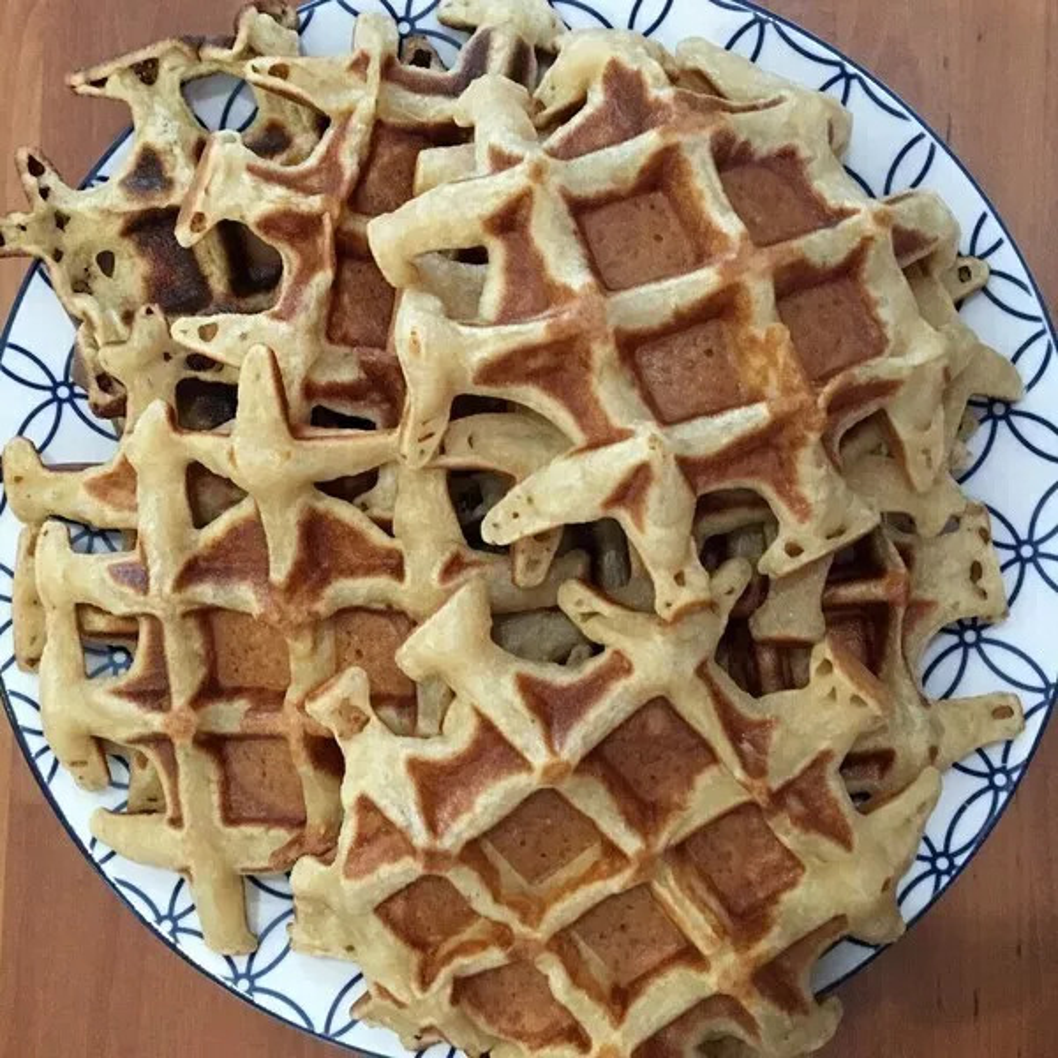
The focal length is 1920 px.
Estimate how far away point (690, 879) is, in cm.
47.2
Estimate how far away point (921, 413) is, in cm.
46.7
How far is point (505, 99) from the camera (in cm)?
46.8
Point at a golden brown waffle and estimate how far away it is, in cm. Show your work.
Location: (670, 304)
Edges: (459, 156), (930, 478)
Apparent span = √((930 - 459)² + (478 - 156)²) = 571 px
Real span ≈ 13.5 cm
Distance from the camera = focal length × real span / apparent span = 1920 × 13.5 / 571 = 45.4 cm
